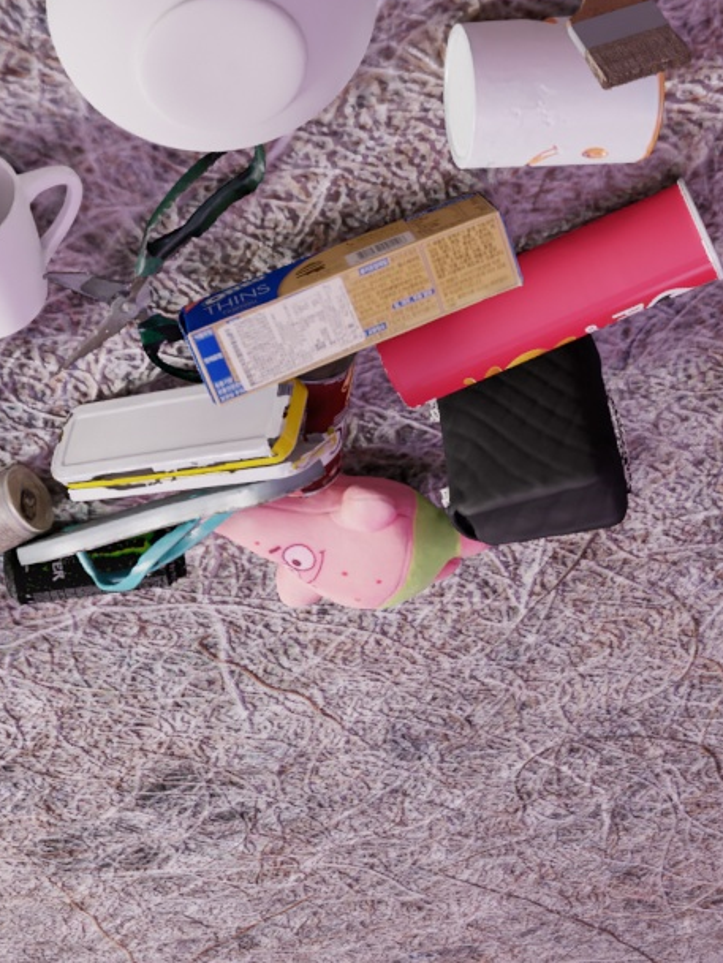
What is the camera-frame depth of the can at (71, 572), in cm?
112.4
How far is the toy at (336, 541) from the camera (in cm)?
110.1
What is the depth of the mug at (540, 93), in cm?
81.0
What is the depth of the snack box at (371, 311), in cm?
90.3
